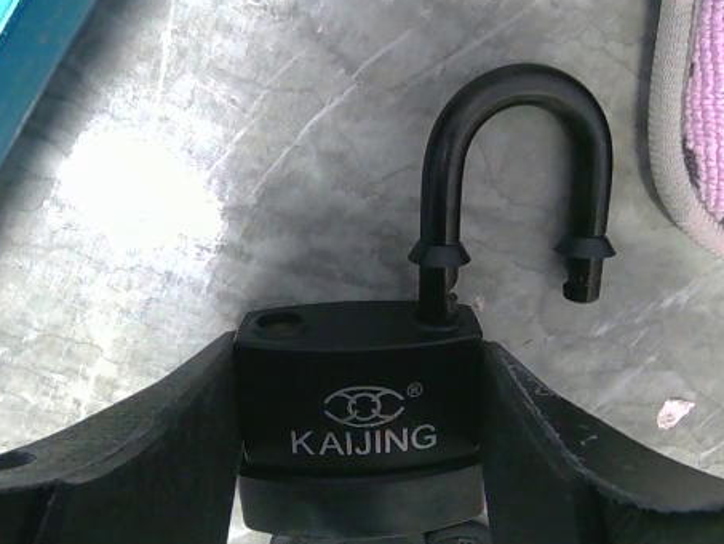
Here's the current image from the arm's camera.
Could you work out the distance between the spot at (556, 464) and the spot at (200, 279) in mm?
97mm
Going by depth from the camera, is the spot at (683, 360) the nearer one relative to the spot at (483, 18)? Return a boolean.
false
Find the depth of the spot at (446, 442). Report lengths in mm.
133mm
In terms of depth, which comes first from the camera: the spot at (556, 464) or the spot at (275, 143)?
the spot at (556, 464)
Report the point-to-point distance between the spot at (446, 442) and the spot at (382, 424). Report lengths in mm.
15mm
